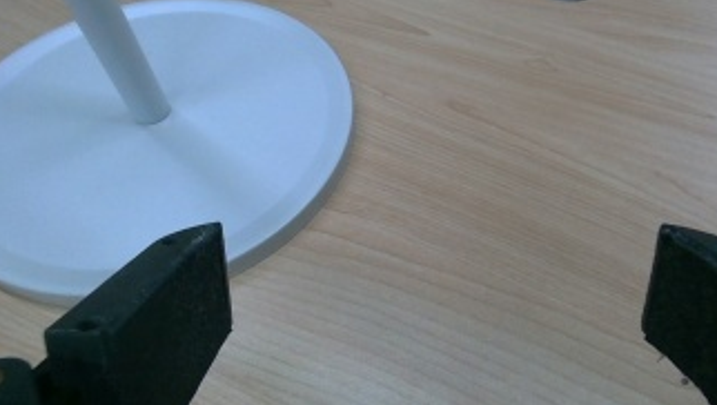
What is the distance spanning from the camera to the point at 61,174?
0.240 metres

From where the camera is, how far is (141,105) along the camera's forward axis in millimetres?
247

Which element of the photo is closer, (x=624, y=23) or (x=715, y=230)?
(x=715, y=230)

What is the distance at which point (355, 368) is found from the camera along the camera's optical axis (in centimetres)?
18.9

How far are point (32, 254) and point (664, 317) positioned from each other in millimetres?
236

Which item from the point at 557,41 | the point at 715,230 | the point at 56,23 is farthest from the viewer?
the point at 56,23

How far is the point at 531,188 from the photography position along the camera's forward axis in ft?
0.773

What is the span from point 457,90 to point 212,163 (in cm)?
14.1

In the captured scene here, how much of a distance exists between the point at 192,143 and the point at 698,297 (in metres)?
0.225

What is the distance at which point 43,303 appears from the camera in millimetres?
213

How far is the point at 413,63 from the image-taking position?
294mm

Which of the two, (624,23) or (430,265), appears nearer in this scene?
(430,265)

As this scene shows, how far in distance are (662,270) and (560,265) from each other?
12.8 centimetres

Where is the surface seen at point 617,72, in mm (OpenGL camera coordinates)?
(157, 79, -283)

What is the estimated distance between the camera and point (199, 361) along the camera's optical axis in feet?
0.285

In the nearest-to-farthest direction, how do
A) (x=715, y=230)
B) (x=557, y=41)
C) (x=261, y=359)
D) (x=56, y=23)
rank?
(x=261, y=359) → (x=715, y=230) → (x=557, y=41) → (x=56, y=23)

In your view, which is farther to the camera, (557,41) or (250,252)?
(557,41)

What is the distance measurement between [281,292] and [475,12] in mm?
229

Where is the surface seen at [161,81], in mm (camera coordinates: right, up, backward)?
(-108, 67, -274)

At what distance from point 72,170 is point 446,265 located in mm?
184

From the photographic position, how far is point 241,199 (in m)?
0.228

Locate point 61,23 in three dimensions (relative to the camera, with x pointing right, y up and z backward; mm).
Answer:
(-192, 116, -328)

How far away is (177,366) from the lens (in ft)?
0.259
